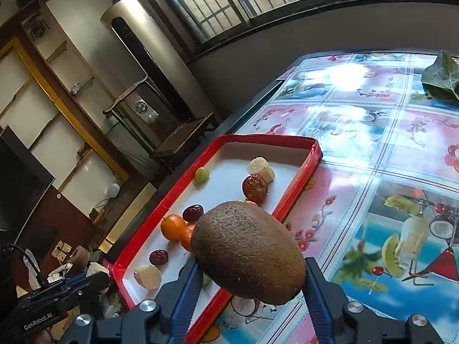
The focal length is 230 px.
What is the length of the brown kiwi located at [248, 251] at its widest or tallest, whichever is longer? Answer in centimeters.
6.1 centimeters.

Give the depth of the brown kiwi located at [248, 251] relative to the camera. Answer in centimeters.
10.0 centimeters.

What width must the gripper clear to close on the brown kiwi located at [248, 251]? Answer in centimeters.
4.3 centimeters.

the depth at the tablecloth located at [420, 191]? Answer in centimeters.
17.9 centimeters.

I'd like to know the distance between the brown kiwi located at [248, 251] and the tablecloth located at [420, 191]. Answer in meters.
0.189 meters.

